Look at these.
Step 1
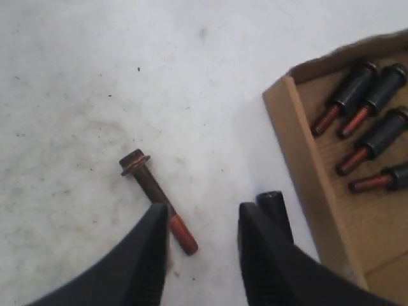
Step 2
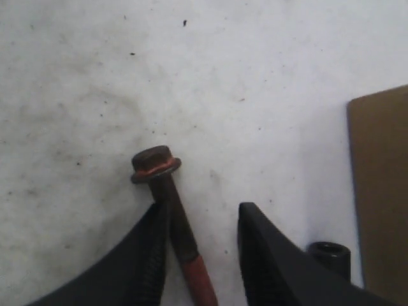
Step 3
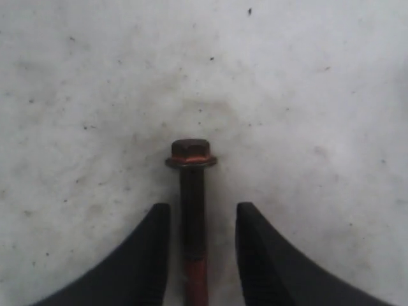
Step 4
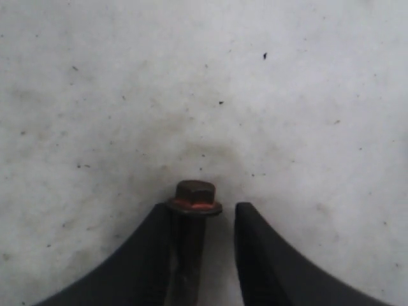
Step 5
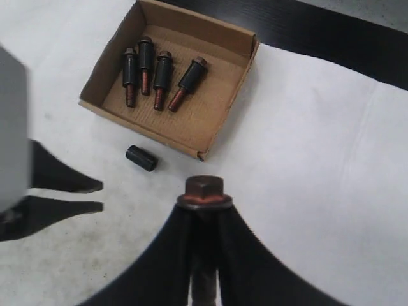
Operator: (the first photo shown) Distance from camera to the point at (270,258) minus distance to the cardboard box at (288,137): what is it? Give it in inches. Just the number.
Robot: -5.2
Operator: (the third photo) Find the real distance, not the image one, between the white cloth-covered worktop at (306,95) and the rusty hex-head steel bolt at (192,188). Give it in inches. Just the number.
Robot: 2.5
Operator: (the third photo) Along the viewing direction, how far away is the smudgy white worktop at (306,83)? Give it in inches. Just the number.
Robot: 5.4
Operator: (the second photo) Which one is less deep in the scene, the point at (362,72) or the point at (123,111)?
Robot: point at (123,111)
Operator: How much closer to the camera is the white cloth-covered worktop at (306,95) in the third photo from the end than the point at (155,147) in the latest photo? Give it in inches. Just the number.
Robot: 9.1
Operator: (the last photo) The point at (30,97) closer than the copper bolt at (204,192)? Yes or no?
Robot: no
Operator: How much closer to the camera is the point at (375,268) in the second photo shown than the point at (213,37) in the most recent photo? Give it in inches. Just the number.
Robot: 9.2
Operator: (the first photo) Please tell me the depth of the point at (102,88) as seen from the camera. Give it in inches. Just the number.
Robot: 8.1
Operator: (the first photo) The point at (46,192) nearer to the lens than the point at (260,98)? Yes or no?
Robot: yes
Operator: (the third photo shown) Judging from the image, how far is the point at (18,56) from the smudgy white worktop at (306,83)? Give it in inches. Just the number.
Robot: 4.7
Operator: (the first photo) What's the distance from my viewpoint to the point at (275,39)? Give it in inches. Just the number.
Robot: 9.4
